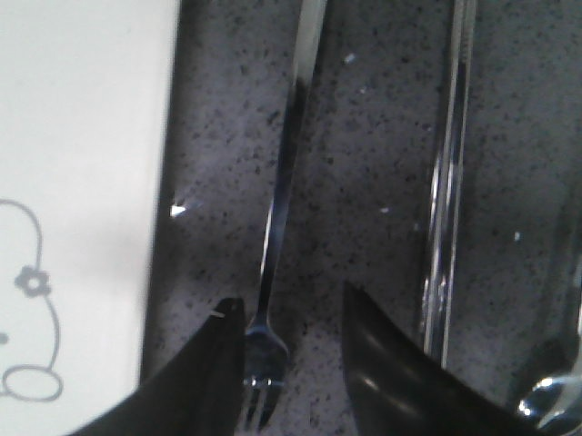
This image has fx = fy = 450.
Q: What's the range from the camera to the fork at <277, 228>?
A: approximately 164 mm
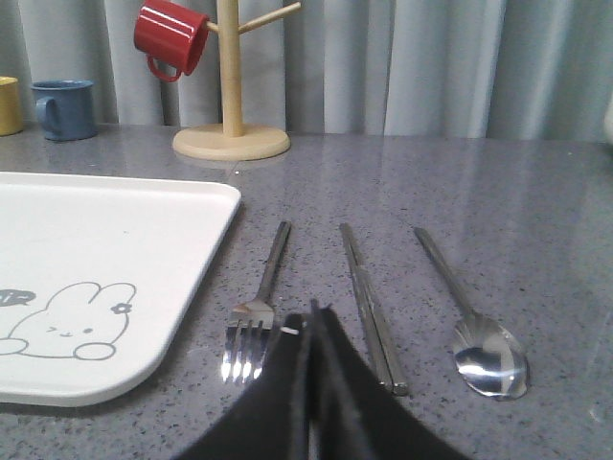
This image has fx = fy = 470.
Q: What's the range from the camera to the spoon at <474, 321>?
A: approximately 275 mm
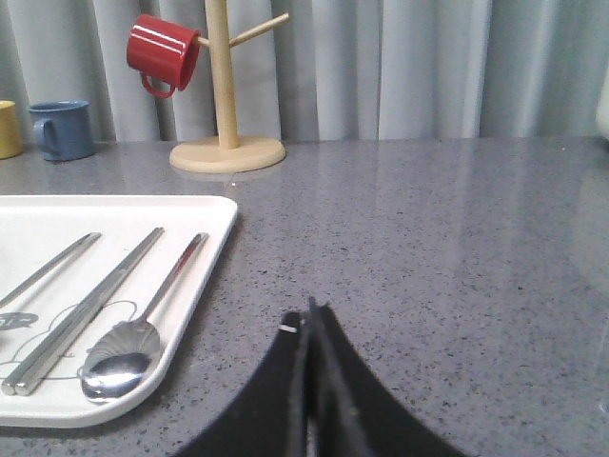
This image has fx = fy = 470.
Q: What's the range from the camera to the chopsticks at <90, 308>?
A: approximately 291 mm
